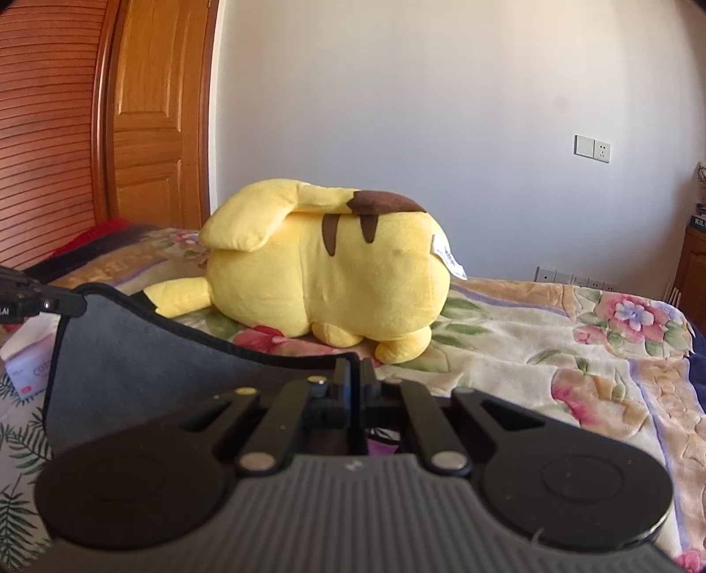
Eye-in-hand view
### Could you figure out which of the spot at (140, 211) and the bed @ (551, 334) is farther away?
The spot at (140, 211)

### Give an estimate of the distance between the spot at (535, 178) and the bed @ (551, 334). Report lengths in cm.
Approx. 91 cm

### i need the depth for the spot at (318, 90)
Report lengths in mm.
Approx. 1289 mm

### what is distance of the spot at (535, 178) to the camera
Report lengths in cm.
Approx. 111 cm

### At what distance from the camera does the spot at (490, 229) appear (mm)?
Approx. 1256 mm

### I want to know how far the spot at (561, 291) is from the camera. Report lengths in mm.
Approx. 573 mm

